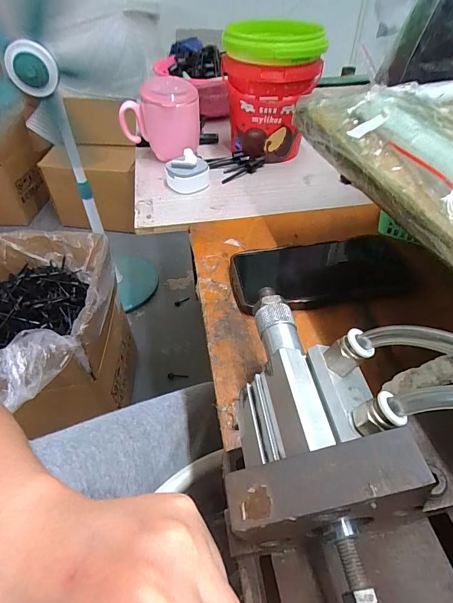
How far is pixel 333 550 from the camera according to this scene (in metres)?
0.163

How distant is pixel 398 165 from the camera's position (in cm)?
21.3

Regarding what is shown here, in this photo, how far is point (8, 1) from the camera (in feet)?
2.178

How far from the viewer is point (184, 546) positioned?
0.109m

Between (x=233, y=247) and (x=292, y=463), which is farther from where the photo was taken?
(x=233, y=247)

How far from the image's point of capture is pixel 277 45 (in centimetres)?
42.4

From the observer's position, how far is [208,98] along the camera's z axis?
23.80 inches

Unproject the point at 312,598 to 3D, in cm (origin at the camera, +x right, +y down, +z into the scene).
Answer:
(3.8, 13.4, 15.6)

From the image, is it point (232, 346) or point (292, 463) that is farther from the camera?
point (232, 346)

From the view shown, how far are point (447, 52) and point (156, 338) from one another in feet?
3.389

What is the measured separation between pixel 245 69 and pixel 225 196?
15.6cm

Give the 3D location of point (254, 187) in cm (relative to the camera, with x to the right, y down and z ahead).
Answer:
(3.8, -15.7, 47.6)

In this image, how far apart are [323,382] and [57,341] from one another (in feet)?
1.943

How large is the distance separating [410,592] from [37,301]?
0.855 m

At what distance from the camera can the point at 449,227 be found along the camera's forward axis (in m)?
0.169

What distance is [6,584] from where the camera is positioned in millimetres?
108

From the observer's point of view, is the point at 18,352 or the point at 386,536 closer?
the point at 386,536

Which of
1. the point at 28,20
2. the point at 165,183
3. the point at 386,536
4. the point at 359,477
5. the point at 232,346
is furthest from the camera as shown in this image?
the point at 28,20

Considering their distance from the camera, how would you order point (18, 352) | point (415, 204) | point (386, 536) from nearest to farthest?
point (386, 536)
point (415, 204)
point (18, 352)

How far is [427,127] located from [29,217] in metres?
1.890

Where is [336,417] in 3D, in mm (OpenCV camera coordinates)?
(47, 49, 148)

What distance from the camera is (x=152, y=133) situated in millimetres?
556

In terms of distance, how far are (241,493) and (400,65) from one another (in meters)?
0.455
